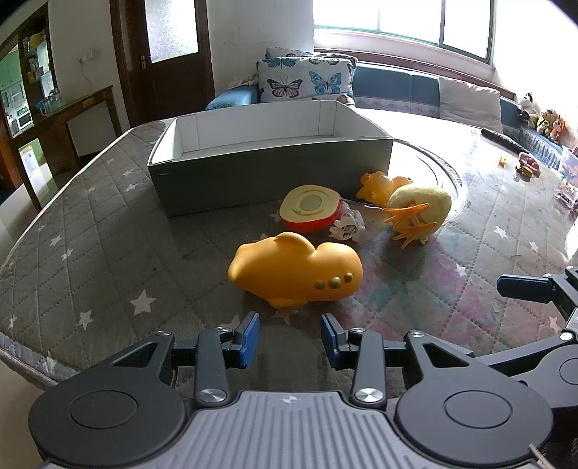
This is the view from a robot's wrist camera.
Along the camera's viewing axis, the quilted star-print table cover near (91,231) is 28.6 centimetres out.
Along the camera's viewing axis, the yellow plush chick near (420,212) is 21.8 centimetres out.
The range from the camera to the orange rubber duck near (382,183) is 28.1 centimetres.
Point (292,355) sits 17.8 centimetres from the camera.
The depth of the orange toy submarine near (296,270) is 18.2 centimetres.
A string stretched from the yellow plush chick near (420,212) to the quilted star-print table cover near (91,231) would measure 38.8 centimetres.
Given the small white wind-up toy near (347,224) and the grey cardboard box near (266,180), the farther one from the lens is the grey cardboard box.
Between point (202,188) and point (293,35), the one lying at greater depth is point (293,35).
